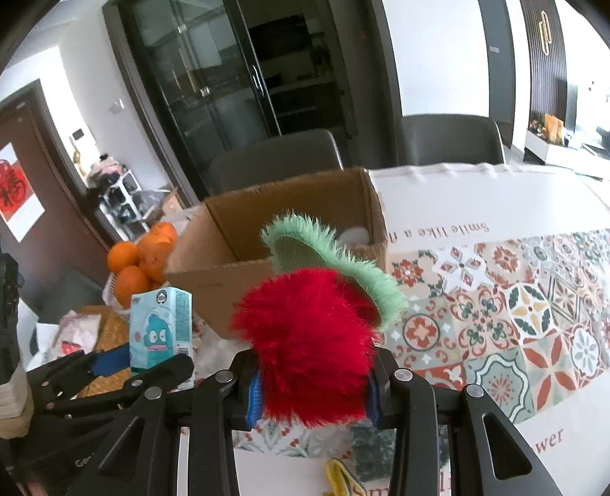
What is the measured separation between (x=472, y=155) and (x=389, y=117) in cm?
85.9

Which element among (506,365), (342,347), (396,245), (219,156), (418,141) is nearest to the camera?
(342,347)

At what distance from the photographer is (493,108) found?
182.5cm

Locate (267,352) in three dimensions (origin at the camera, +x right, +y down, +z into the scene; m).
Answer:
(-0.014, 0.037, 0.082)

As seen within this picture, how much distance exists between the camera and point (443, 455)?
0.465ft

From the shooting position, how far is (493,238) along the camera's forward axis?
0.340 m

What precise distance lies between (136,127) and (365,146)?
1600 millimetres

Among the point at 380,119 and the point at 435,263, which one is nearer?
the point at 435,263

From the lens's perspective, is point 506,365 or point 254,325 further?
point 506,365

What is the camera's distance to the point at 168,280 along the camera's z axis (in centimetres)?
23.9

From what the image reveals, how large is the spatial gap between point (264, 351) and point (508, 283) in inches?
14.76

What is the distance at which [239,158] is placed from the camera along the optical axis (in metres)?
0.637

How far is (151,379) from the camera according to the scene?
10.4cm

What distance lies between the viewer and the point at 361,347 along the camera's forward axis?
8.2 centimetres

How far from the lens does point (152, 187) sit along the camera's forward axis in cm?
157.3

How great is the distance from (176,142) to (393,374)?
6.033 ft

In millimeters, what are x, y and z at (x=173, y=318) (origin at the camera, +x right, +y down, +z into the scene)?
(-90, 46, 145)

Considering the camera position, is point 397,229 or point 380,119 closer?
point 397,229

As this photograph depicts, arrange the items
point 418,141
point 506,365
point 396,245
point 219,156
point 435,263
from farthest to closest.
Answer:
point 219,156 → point 418,141 → point 396,245 → point 435,263 → point 506,365

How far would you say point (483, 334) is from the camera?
23.8cm

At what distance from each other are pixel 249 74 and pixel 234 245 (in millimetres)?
1271

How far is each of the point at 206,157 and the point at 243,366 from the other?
1.746 m

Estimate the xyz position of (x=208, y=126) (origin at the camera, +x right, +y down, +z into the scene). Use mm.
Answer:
(-630, -805, 1384)
